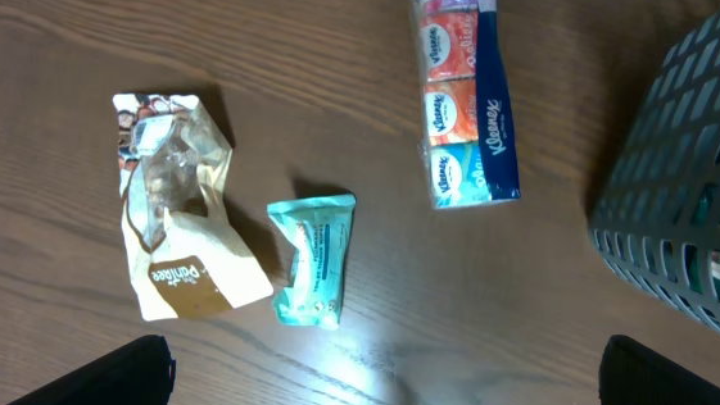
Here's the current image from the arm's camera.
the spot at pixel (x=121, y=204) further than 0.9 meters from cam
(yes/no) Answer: no
